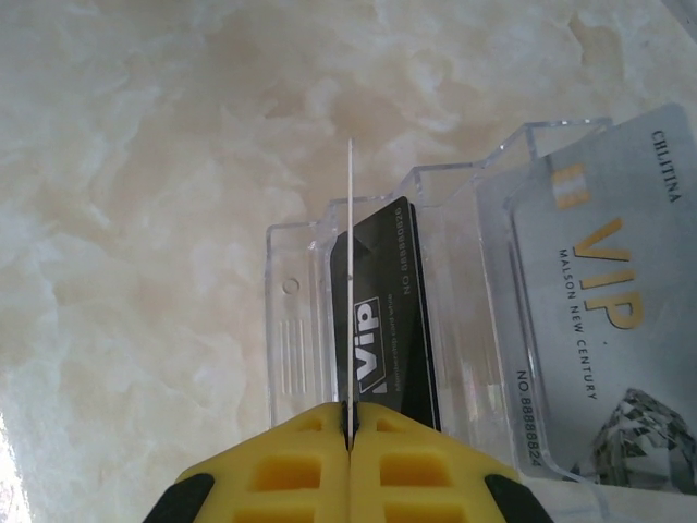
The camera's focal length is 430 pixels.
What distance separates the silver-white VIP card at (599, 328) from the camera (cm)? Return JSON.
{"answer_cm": 10.3}
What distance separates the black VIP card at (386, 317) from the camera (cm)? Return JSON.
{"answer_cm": 13.3}
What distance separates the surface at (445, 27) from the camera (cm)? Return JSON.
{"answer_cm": 23.7}
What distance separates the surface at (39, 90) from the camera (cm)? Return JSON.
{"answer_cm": 21.0}
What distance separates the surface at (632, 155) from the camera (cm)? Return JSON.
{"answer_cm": 10.2}
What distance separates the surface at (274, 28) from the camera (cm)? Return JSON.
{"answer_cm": 22.9}
